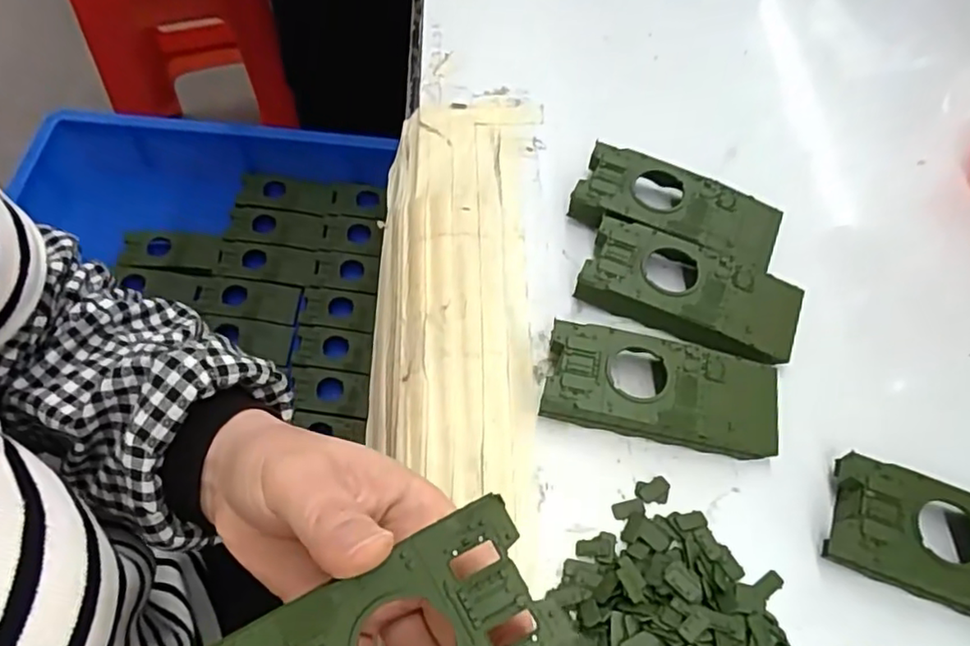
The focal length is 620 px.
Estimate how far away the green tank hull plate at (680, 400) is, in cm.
28.9
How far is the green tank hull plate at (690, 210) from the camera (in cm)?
33.2
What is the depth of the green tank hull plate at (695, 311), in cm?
31.0
